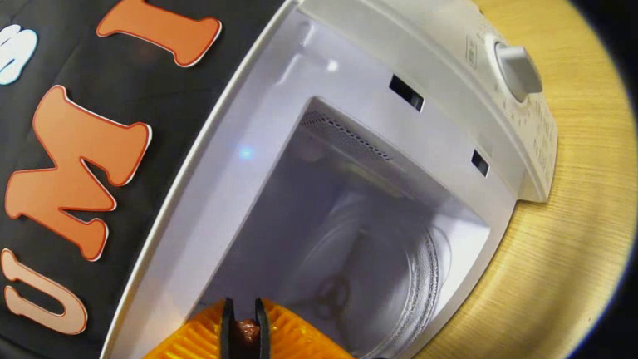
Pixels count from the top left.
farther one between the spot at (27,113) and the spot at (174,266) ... The spot at (27,113)
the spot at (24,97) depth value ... 287mm
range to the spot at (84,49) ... 348mm
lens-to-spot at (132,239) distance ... 447mm
